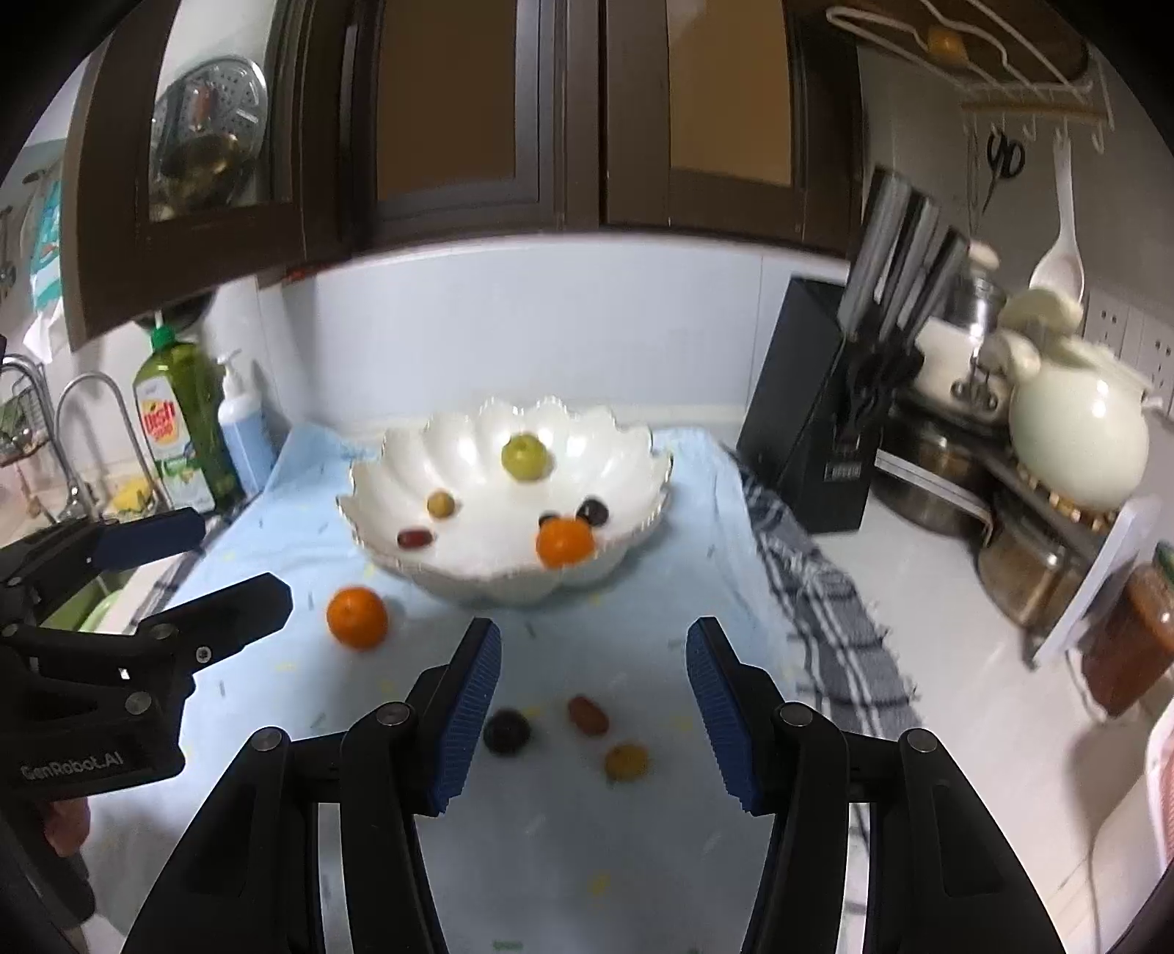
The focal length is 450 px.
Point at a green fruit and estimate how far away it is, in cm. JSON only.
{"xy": [525, 457], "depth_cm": 44.2}
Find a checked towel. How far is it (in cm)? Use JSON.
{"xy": [830, 617], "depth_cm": 31.3}
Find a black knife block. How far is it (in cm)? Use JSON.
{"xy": [815, 412], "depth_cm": 34.5}
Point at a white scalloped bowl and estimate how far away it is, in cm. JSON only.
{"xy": [382, 470], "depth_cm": 40.2}
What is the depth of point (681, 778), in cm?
21.2
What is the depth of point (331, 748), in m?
0.068
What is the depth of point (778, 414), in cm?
40.9
